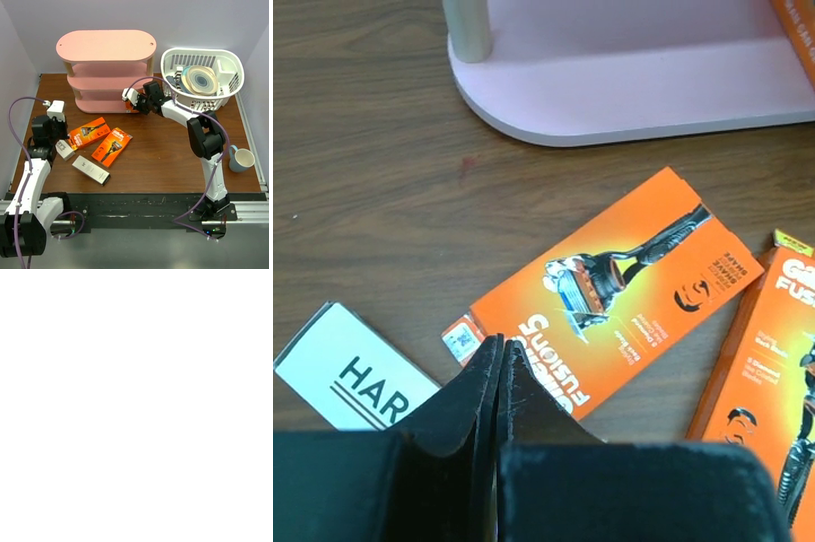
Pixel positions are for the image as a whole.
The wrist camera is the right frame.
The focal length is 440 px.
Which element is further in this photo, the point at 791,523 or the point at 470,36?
the point at 470,36

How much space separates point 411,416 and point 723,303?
254mm

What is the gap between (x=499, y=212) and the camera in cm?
33.2

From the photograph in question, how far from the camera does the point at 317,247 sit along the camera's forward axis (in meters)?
0.321

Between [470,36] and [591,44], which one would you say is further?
[591,44]

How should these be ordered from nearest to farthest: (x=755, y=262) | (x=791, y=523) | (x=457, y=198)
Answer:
(x=791, y=523)
(x=755, y=262)
(x=457, y=198)

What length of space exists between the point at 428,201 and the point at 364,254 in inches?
2.42

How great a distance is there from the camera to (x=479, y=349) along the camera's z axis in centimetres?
12.9

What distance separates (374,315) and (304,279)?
0.201ft

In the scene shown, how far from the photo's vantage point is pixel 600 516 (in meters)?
0.030

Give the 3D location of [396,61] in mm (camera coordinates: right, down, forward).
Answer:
(-126, -179, 370)

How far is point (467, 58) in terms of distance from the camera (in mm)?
332

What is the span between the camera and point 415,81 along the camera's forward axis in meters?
0.365

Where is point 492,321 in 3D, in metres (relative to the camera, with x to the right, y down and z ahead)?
(-0.033, 0.033, 0.285)

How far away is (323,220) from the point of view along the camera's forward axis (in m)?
0.327

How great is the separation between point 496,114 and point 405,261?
12.7 cm

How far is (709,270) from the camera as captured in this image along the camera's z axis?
29.8cm
